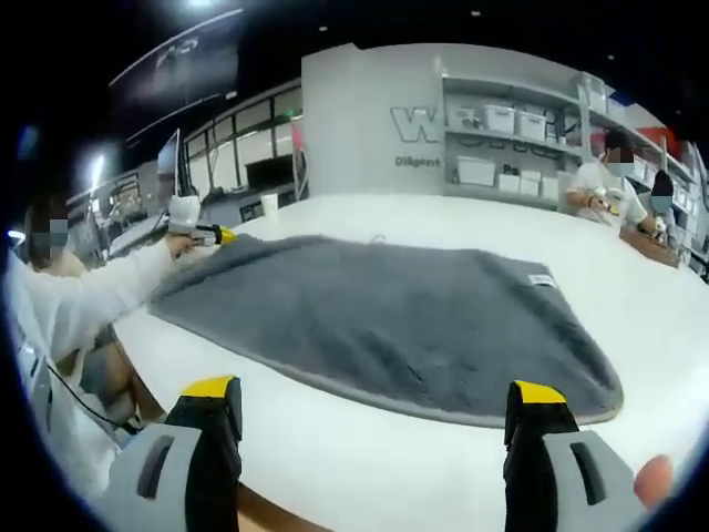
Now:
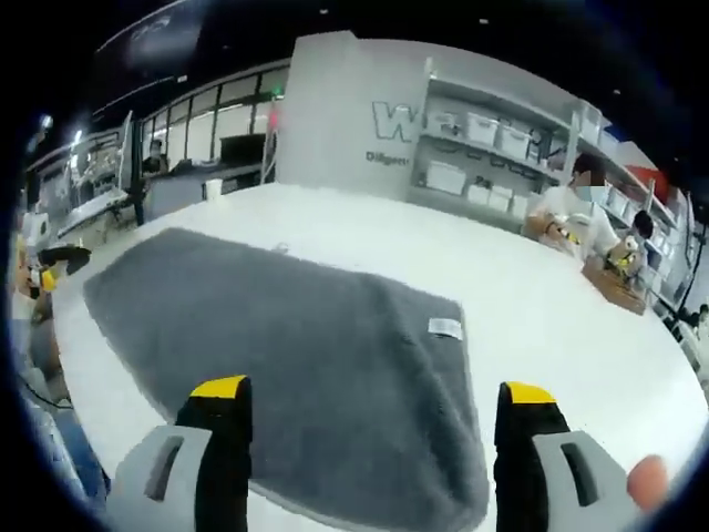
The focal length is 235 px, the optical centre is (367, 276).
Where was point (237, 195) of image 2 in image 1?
[292, 208]
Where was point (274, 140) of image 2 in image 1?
[302, 158]
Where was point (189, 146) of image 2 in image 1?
[216, 176]
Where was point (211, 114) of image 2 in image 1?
[229, 144]
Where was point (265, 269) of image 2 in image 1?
[373, 255]
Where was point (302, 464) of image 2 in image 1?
[499, 389]
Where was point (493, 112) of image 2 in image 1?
[505, 100]
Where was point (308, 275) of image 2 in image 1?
[416, 255]
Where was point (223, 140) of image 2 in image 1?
[248, 166]
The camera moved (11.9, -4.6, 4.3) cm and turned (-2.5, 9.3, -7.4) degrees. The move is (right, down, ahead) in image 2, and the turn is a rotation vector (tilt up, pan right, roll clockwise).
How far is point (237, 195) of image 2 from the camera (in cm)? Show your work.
Same point in image 1: (292, 208)
Lens distortion: too large to triangulate
Depth: about 84.2 cm
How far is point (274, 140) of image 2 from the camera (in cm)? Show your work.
Same point in image 1: (302, 158)
Lens distortion: too large to triangulate
Depth: about 228.7 cm
